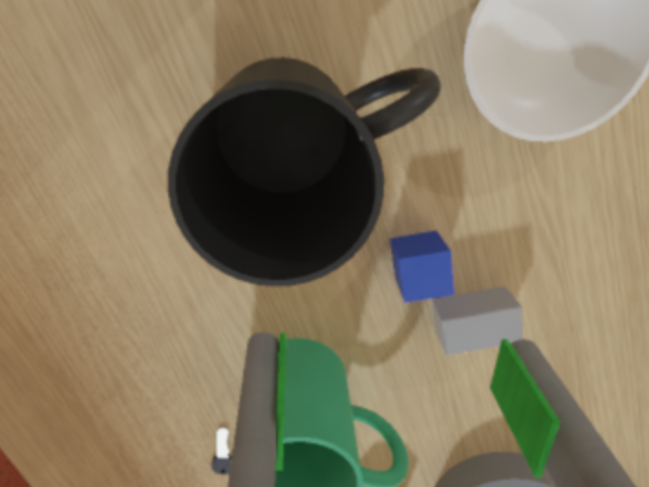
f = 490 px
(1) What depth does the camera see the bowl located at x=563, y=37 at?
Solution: About 10.2 inches
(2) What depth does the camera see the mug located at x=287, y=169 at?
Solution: About 11.0 inches
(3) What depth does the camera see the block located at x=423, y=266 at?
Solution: About 11.1 inches
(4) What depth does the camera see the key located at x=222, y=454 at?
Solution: About 14.6 inches
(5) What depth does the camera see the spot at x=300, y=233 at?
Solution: About 9.0 inches
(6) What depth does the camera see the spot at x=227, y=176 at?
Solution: About 10.3 inches
